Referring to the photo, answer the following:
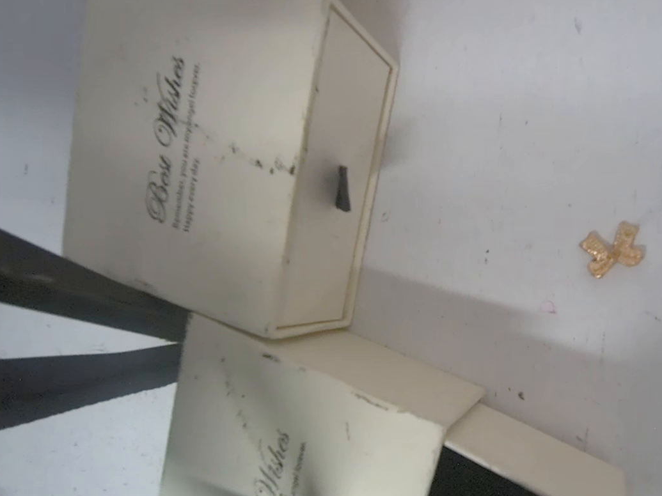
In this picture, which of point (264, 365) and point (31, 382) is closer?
point (264, 365)

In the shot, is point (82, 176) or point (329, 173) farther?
point (82, 176)

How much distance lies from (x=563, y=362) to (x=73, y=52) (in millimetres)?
216

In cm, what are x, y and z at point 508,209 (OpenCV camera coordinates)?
(5.2, -1.1, 11.9)

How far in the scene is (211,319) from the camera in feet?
0.41

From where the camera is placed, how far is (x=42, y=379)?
13.9 centimetres

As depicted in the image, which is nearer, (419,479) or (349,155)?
(419,479)

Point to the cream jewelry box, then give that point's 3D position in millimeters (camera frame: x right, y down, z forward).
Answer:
[296,443], at (-8, 47, 111)

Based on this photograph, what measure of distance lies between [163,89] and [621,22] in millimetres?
124

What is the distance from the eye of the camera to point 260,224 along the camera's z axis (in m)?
0.12

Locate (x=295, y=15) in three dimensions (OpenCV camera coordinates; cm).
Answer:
(-0.6, -5.2, 11.7)

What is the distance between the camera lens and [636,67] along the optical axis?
103 millimetres

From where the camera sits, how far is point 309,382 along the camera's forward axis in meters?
0.11

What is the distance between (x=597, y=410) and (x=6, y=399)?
0.517 ft

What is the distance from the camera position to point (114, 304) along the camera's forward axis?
0.418ft

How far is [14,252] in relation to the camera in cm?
11.9

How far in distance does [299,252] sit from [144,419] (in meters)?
0.12

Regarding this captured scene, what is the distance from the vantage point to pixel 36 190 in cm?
22.3

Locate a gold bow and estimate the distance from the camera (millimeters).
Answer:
(613,251), 102 millimeters
